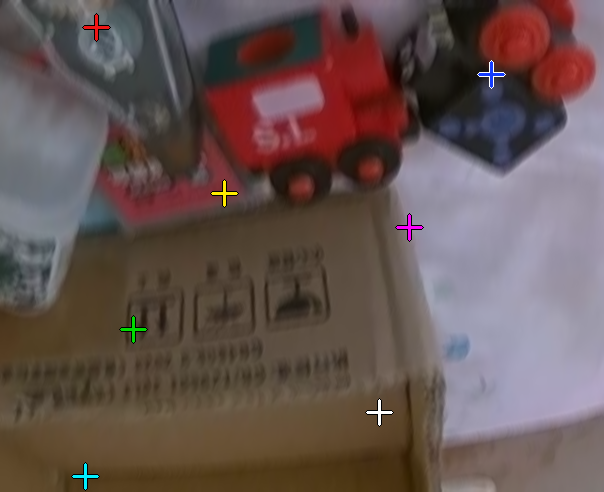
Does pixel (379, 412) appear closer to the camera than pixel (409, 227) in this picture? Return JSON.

{"answer": false}

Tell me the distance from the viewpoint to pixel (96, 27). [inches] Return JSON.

{"answer_in": 6.5}

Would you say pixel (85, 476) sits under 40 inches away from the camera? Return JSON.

{"answer": true}

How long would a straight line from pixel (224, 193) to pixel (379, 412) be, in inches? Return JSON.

{"answer_in": 7.6}

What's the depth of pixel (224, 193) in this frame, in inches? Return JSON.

{"answer_in": 9.2}

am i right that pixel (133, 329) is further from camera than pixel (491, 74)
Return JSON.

{"answer": true}

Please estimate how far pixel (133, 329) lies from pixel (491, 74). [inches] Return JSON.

{"answer_in": 5.5}

